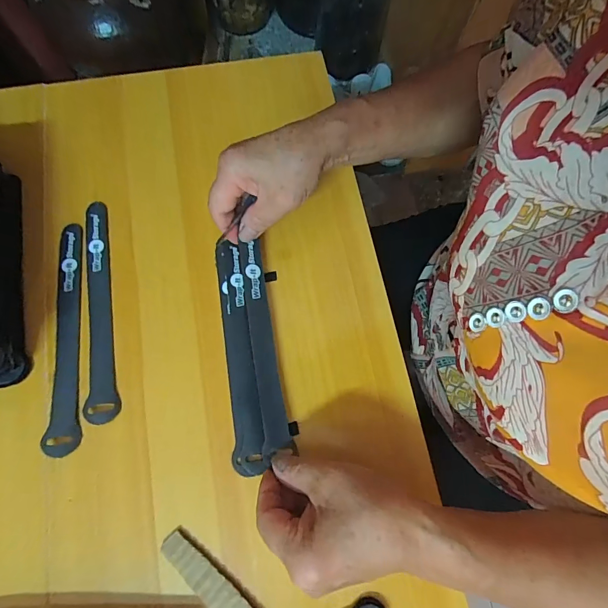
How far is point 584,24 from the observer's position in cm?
18.3

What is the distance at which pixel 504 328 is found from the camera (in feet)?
0.710

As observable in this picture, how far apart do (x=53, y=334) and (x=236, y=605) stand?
255 mm

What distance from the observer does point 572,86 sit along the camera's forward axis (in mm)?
193

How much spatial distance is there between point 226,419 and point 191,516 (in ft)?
0.245

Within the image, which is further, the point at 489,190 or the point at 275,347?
the point at 275,347

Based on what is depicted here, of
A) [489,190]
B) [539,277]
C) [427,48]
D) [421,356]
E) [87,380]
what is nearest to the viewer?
[539,277]

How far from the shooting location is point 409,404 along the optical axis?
30.2 cm

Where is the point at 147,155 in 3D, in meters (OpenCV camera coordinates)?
(-0.156, -0.148, 0.366)

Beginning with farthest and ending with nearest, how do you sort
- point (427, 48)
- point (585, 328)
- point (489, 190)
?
point (427, 48), point (489, 190), point (585, 328)

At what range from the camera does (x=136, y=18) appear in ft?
2.255

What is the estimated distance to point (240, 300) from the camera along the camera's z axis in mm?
321

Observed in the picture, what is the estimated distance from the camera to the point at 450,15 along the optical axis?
0.917 metres

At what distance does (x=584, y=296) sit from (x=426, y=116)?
209 millimetres

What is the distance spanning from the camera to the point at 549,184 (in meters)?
0.199

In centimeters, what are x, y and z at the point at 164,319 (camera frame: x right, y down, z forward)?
(-12.4, 1.4, 32.6)

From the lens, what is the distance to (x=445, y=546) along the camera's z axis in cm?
21.2

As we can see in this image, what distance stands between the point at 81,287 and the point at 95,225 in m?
0.059

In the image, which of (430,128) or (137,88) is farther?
(137,88)

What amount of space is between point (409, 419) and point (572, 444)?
125mm

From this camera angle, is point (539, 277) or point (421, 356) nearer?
point (539, 277)

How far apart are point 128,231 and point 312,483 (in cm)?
26.9

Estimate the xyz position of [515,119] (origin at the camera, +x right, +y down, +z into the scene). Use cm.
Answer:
(12.5, -10.9, 21.7)
